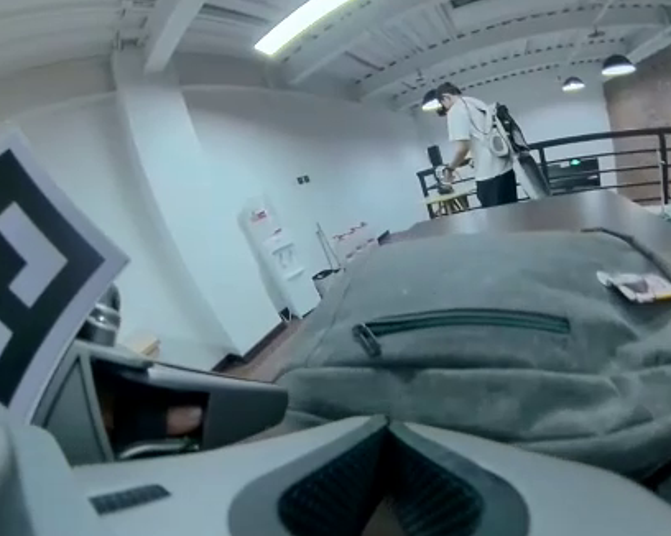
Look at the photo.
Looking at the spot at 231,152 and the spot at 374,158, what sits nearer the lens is the spot at 231,152.
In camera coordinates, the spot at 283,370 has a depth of 23 cm.
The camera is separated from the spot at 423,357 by 15 cm.
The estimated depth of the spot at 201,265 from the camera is 192 cm.
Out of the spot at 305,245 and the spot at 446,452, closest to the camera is the spot at 446,452.
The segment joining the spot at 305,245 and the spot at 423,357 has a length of 285 cm.
